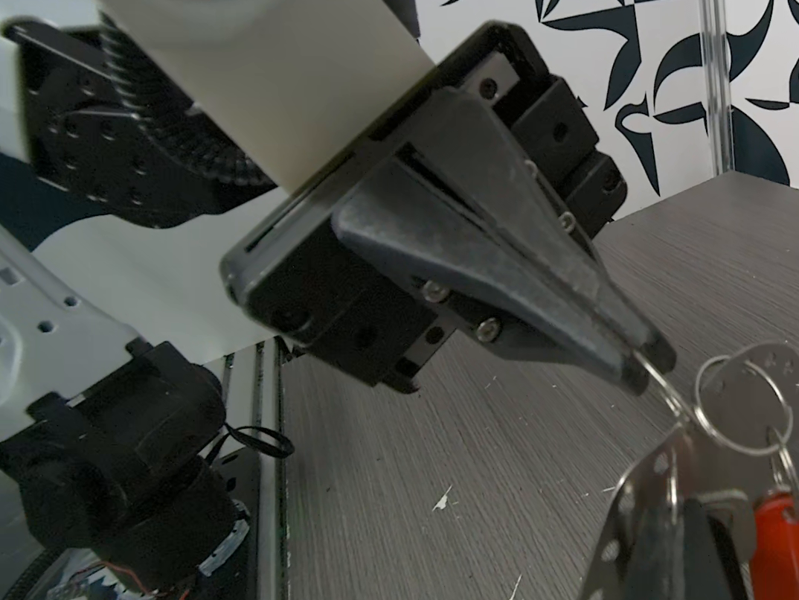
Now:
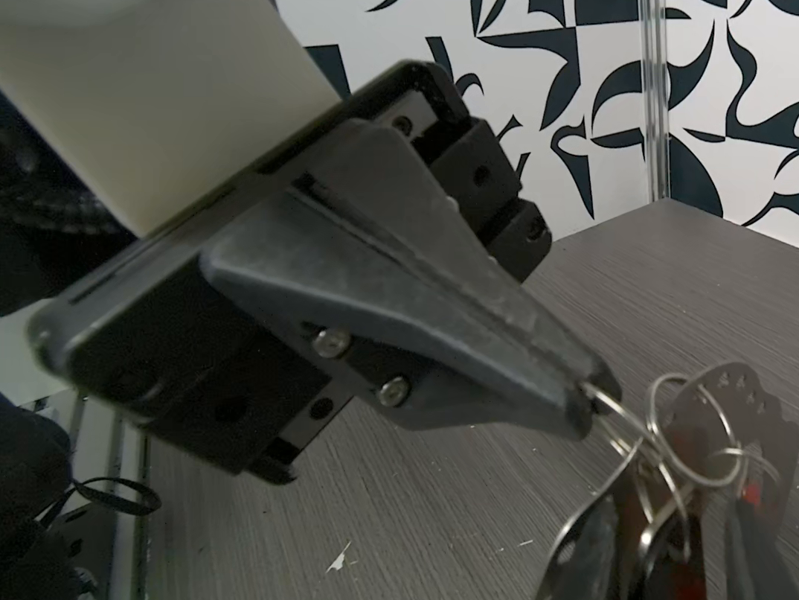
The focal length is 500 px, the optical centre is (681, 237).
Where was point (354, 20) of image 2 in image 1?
[431, 13]
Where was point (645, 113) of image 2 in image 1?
[706, 87]
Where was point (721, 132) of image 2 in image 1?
[784, 98]
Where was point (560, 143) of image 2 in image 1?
[624, 121]
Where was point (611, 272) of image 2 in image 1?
[679, 243]
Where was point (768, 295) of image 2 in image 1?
out of view
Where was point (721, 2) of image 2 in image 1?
out of view
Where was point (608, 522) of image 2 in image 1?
on the gripper
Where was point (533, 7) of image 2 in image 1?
out of view
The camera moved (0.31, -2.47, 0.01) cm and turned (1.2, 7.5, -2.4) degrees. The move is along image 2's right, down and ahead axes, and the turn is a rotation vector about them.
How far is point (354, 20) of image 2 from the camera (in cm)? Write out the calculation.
Match in image 1: (431, 13)
Lens distortion: small, but non-square pixels can throw off triangulation
Estimated depth ≈ 58.4 cm
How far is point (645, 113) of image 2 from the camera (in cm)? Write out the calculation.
Match in image 1: (706, 87)
Lens distortion: small, but non-square pixels can throw off triangulation
Estimated depth ≈ 89.8 cm
